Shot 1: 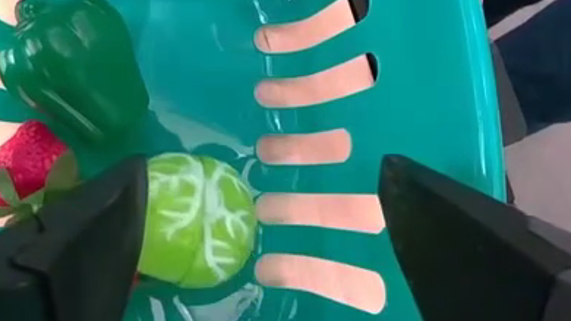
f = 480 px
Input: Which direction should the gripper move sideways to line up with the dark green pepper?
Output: left
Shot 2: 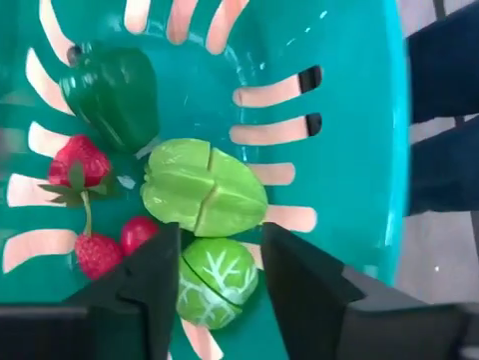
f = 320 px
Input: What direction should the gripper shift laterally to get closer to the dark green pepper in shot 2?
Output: left
